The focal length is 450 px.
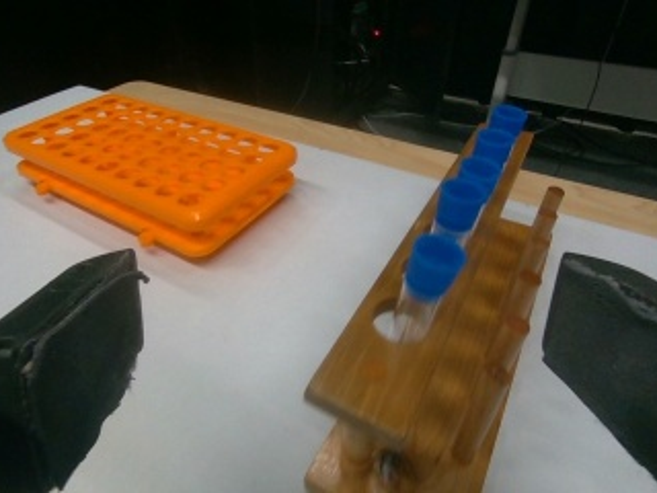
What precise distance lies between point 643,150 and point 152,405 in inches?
82.70

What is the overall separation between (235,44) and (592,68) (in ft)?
3.87

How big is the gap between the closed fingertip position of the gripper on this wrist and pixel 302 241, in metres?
0.23

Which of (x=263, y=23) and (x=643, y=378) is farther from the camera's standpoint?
(x=263, y=23)

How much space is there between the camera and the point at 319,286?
305mm

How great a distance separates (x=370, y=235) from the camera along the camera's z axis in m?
0.35

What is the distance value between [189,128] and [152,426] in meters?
0.26

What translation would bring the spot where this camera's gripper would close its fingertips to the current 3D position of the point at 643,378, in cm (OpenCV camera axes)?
(4.9, 1.4, -3.9)

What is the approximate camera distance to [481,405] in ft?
0.58

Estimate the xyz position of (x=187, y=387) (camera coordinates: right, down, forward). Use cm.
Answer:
(-7.8, 7.8, 24.1)

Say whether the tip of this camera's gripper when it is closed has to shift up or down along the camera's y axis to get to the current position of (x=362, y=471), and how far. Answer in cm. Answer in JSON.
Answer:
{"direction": "down", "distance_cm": 9.0}

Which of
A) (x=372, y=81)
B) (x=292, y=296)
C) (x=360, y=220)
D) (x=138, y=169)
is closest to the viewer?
(x=292, y=296)

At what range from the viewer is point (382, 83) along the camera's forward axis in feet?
7.00

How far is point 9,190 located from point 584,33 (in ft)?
6.11

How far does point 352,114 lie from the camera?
6.360 ft

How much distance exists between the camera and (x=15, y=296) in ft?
0.95

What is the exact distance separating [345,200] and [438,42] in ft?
4.80

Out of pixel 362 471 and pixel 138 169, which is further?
pixel 138 169

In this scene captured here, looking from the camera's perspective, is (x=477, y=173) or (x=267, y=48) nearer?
(x=477, y=173)

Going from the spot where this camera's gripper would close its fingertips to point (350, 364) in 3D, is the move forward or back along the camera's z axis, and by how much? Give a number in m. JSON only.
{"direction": "forward", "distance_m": 0.041}

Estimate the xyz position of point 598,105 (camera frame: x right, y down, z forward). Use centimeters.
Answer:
(88.4, -46.3, 152.3)

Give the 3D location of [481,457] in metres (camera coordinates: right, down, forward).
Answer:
(0.068, 0.094, 0.203)

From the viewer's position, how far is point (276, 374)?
0.25 metres

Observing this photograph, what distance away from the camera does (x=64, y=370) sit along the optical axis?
61 millimetres

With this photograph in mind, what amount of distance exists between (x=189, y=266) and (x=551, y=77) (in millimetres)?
1585

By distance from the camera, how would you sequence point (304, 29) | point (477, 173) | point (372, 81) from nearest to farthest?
point (477, 173) → point (304, 29) → point (372, 81)

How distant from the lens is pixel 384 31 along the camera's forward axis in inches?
80.47
